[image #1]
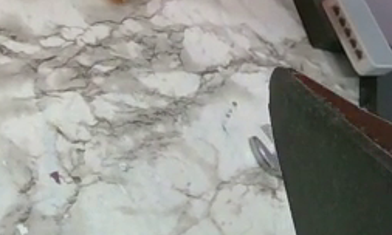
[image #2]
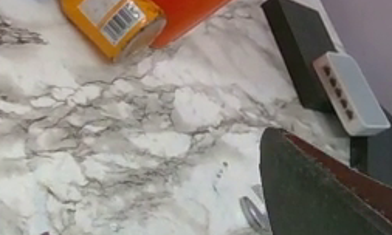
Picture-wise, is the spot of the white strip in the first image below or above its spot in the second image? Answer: above
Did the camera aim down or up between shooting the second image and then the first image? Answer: down
